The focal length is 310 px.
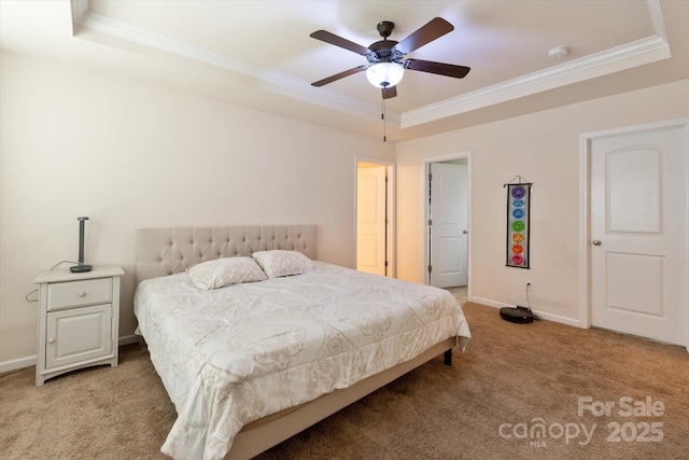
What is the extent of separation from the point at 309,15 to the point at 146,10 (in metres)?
1.12

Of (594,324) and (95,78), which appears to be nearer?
(95,78)

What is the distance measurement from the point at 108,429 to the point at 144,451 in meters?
0.36

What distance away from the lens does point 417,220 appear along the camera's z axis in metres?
5.00

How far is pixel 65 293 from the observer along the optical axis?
2.24 metres

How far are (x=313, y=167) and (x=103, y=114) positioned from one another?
225cm

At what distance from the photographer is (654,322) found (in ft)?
9.91

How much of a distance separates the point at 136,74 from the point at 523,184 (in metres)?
4.30

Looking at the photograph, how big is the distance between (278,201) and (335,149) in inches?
47.1

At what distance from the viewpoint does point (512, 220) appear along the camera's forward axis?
3.93m

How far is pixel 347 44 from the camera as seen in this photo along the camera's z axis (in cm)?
198

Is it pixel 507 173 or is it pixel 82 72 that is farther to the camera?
pixel 507 173

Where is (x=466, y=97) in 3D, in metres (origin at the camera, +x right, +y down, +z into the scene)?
(1.44, -1.56, 3.61)

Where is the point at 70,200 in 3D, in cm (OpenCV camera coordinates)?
(-232, -25, 260)

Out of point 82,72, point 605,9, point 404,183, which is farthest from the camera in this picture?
point 404,183

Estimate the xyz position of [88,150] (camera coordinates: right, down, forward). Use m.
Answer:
(-2.22, -0.69, 2.67)

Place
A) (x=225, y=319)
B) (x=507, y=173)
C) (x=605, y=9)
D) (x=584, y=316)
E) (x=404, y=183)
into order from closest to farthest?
1. (x=225, y=319)
2. (x=605, y=9)
3. (x=584, y=316)
4. (x=507, y=173)
5. (x=404, y=183)

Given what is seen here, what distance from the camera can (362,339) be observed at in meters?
1.77

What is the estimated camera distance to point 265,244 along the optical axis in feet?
12.0

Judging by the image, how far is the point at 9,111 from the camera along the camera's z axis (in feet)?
7.75

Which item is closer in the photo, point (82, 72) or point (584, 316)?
point (82, 72)

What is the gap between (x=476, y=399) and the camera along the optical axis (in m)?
2.07

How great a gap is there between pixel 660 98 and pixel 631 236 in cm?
133
